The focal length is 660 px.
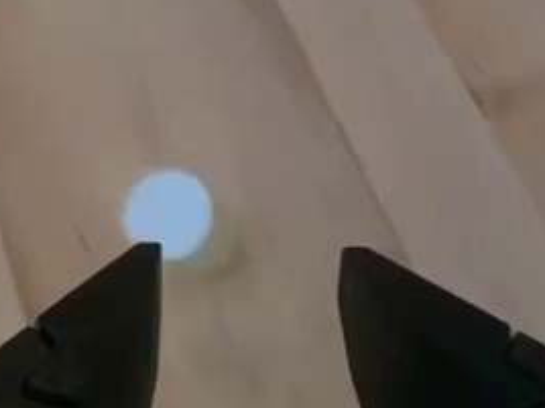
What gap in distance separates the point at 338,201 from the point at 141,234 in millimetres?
85

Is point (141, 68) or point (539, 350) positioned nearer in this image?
point (539, 350)

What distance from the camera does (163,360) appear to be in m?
0.236

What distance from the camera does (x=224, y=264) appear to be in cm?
24.1

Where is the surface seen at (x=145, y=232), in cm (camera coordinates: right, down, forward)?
(-3.6, 0.8, 18.1)

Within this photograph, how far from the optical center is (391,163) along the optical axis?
0.242 metres

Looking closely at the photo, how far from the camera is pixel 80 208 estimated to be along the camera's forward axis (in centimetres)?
25.0

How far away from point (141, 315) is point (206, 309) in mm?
156

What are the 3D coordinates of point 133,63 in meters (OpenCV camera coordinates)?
(-0.057, -0.057, 0.260)

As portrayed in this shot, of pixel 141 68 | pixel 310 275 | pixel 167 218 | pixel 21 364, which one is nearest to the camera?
pixel 21 364

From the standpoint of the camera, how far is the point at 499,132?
241 mm

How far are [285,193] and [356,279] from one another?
146 millimetres

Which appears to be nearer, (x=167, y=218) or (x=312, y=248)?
(x=167, y=218)

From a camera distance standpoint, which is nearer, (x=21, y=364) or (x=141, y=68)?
(x=21, y=364)

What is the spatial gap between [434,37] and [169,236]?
13.3 centimetres

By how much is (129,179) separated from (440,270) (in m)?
0.118

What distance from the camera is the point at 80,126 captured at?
25.7cm

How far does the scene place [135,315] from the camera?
0.081 meters

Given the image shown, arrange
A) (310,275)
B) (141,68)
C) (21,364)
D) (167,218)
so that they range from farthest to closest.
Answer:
1. (141,68)
2. (310,275)
3. (167,218)
4. (21,364)

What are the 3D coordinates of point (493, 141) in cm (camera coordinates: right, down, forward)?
(7.7, -2.3, 24.1)

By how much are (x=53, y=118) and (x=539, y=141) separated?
183 mm

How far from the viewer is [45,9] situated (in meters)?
0.270

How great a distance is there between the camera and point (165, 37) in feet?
0.856
